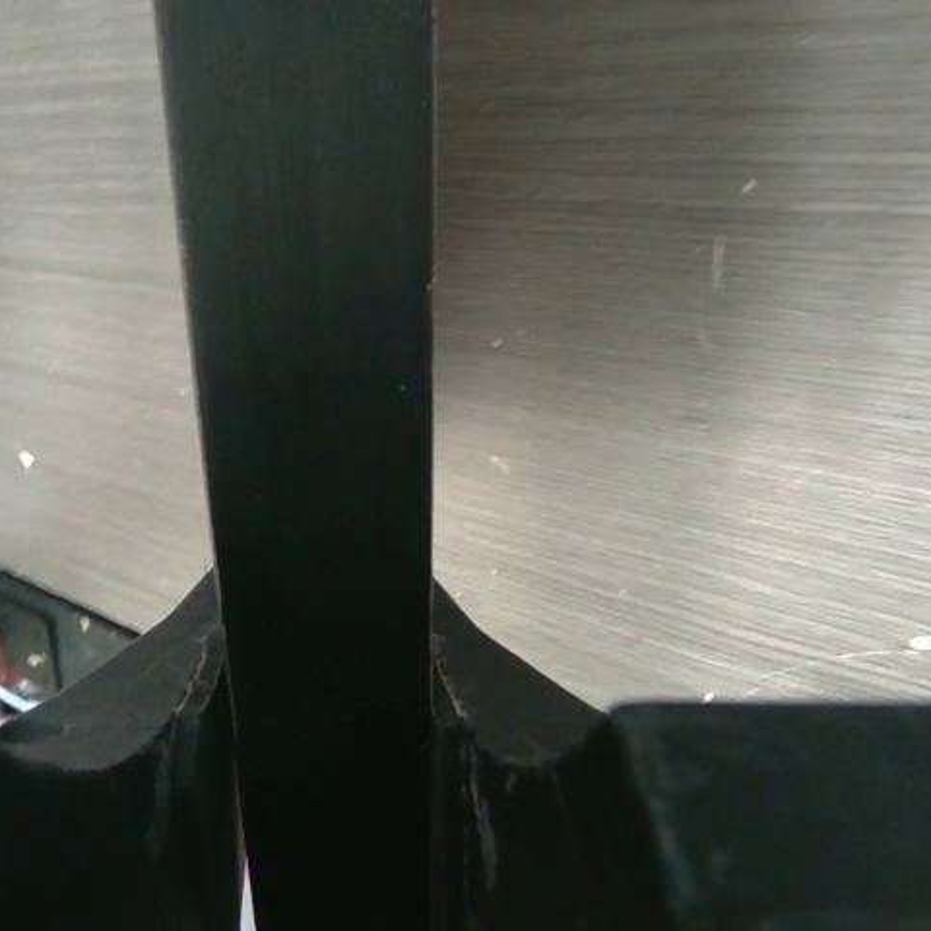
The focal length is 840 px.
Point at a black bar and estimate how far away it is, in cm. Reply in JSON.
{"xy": [301, 78], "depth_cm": 7.0}
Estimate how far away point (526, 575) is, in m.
0.358
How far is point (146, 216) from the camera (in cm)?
40.6
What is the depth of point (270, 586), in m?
0.087
